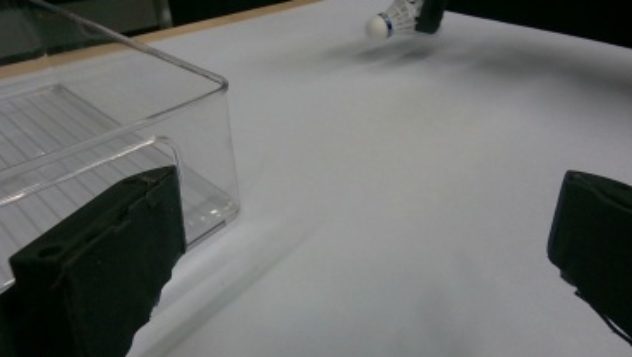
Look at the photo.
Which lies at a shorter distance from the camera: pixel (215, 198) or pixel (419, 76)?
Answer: pixel (215, 198)
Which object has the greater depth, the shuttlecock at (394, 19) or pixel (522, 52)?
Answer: pixel (522, 52)
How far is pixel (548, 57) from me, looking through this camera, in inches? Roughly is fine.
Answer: 17
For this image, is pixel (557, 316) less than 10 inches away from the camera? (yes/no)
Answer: Yes.
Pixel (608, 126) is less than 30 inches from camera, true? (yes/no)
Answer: Yes.
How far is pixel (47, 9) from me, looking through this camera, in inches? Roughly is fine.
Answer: 11
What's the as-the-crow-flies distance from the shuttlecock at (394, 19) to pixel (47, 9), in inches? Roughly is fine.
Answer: 12
